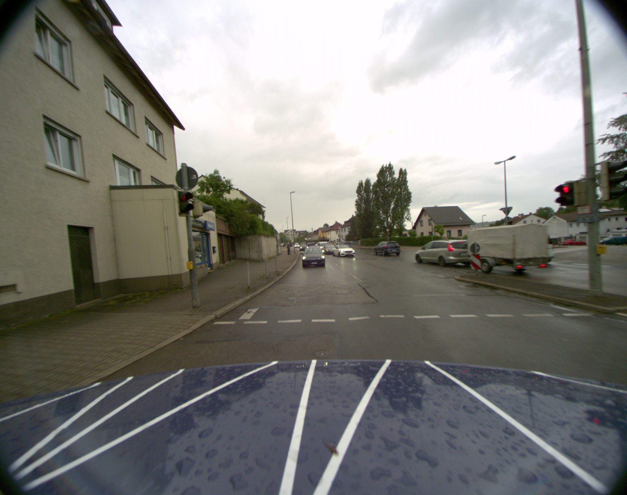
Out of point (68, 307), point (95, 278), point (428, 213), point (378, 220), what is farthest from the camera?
point (428, 213)

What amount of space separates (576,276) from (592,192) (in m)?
6.19

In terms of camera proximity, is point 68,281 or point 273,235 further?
point 273,235

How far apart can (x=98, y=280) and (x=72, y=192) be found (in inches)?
108

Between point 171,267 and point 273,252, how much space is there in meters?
19.9

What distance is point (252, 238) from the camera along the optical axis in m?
21.9

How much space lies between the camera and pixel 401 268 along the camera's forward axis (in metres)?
13.7

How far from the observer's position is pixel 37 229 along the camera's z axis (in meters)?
5.35

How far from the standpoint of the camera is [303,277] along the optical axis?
11.7m

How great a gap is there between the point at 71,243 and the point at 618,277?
18.8 meters

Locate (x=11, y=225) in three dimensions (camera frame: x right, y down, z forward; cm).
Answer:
(-663, -52, 480)

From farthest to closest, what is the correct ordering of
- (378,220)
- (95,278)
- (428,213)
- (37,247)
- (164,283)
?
(428,213), (378,220), (164,283), (95,278), (37,247)

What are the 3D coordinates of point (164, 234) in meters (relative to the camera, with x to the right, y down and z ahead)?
(-5.51, -0.57, 8.07)

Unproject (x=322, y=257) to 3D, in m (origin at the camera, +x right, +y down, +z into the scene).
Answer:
(0.64, 0.59, 17.51)

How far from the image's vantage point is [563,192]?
17.3 feet

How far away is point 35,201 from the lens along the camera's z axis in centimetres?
534

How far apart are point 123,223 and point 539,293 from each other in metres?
13.3

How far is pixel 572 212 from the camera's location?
5.24 meters

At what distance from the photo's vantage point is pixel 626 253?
16.5 m

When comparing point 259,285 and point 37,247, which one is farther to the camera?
point 259,285

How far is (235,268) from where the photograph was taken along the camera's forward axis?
14.7 meters

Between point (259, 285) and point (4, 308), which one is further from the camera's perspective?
point (259, 285)

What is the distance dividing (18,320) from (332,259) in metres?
19.0
